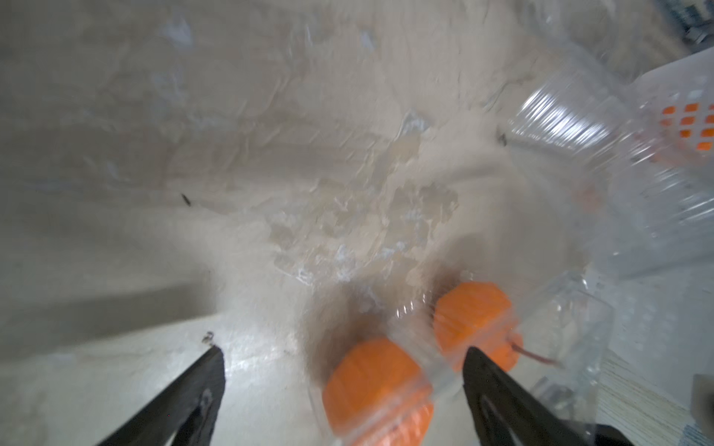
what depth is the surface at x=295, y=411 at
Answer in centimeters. About 14.2 cm
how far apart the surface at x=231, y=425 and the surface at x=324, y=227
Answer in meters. About 0.103 m
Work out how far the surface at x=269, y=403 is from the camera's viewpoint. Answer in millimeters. About 132 mm
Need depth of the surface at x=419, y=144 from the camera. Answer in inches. About 5.8 in
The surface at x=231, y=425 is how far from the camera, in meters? About 0.124 m
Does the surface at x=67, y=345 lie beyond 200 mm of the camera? No
